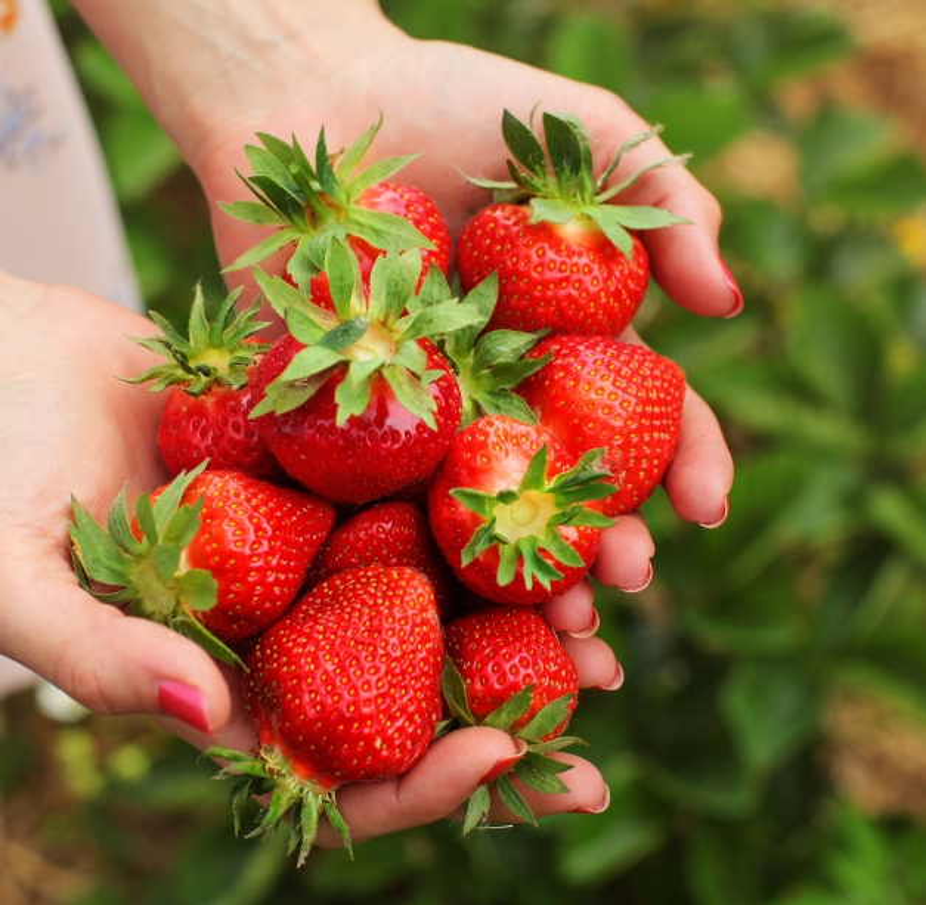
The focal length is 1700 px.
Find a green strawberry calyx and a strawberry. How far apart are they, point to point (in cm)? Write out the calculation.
Green strawberry calyx: pixel (364, 334), depth ≈ 33.3 cm
Strawberry: pixel (341, 696), depth ≈ 32.9 cm
Difference in the image plane ≈ 7.1 cm
Depth difference = 33.3 - 32.9 = 0.4 cm
Total distance = √(difference in the image plane² + depth difference²) = √(7.1² + 0.4²) = 7.1 cm
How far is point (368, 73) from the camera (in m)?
0.437
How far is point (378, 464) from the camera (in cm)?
34.4
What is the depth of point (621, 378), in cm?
36.4
